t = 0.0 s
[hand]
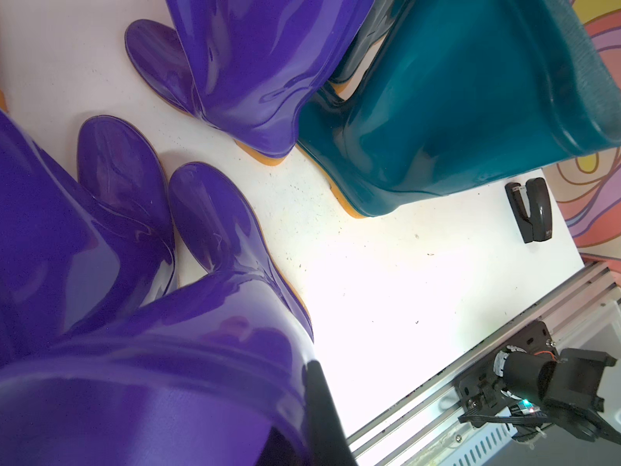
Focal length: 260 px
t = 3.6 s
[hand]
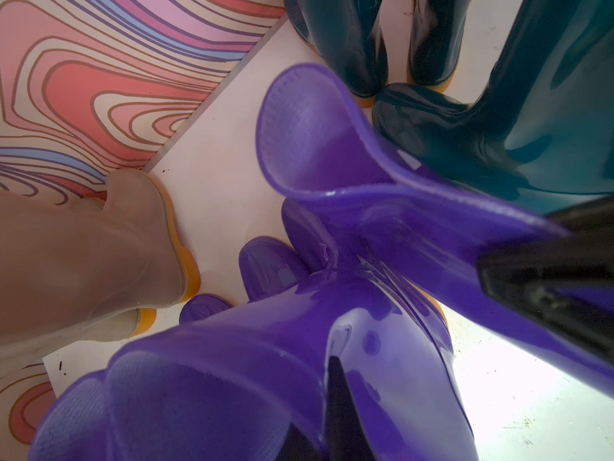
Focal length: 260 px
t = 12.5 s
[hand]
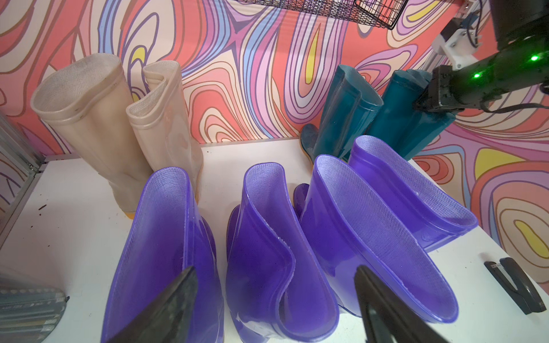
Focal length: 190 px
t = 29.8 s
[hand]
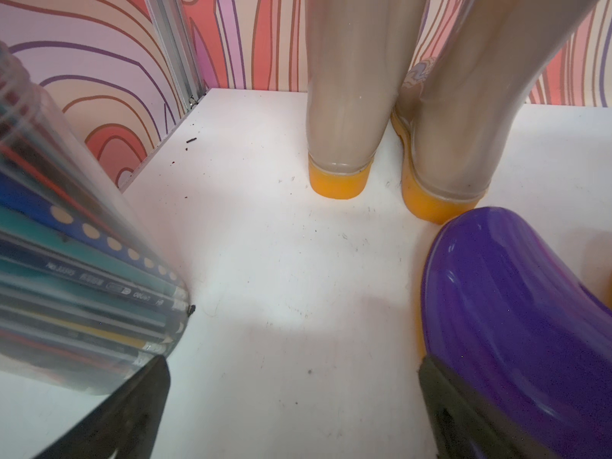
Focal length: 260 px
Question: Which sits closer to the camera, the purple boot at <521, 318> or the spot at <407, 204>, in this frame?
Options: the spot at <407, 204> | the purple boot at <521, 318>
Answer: the purple boot at <521, 318>

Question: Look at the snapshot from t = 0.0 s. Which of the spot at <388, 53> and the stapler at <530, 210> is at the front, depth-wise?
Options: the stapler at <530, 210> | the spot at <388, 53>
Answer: the spot at <388, 53>

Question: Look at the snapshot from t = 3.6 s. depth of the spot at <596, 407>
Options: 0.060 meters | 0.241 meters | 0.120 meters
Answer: 0.241 meters

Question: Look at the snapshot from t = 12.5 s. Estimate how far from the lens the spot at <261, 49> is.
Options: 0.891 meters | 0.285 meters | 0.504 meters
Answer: 0.504 meters

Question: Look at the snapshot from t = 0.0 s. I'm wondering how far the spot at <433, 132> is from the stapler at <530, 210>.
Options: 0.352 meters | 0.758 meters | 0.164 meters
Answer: 0.352 meters

